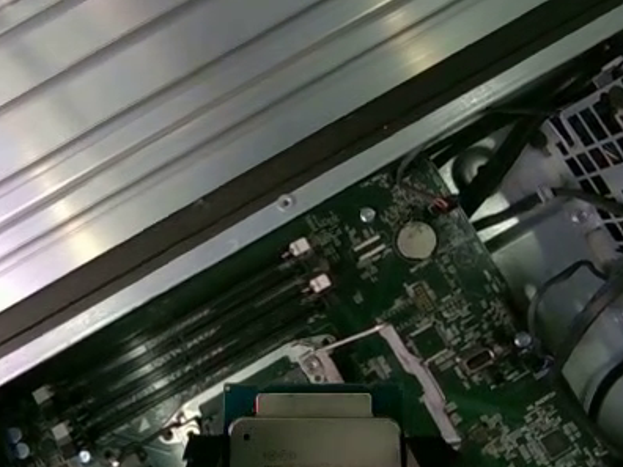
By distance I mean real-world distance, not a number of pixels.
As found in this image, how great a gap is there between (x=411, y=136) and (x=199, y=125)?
0.20 m

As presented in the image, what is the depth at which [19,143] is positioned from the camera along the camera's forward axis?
0.35 metres

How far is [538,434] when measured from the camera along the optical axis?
0.33 m

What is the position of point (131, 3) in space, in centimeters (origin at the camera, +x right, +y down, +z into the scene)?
(-10.8, -13.8, 35.9)

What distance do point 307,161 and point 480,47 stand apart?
0.202 ft

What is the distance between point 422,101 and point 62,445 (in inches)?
9.52

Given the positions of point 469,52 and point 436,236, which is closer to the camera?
point 469,52

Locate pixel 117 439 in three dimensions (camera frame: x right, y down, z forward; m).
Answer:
(-0.100, 0.106, 0.319)

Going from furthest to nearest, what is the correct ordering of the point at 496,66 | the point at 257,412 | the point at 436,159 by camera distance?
the point at 436,159 > the point at 496,66 > the point at 257,412

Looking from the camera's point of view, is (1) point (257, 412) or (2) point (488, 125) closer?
(1) point (257, 412)

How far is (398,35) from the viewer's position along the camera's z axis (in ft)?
1.19

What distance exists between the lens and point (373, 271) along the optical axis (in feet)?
1.08

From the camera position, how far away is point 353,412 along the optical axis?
0.508 feet

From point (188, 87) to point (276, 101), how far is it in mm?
53

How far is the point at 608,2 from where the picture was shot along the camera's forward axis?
0.19m

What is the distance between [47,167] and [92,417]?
0.473ft

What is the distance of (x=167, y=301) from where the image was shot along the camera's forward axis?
323 millimetres

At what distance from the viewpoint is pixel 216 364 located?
321 mm

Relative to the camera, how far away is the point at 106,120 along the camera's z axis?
356 mm

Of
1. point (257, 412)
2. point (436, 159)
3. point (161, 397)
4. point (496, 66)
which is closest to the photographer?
point (257, 412)

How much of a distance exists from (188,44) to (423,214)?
0.555 feet

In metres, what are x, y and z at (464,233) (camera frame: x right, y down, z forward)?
(0.079, 0.000, 0.331)

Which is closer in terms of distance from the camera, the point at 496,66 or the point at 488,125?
the point at 496,66
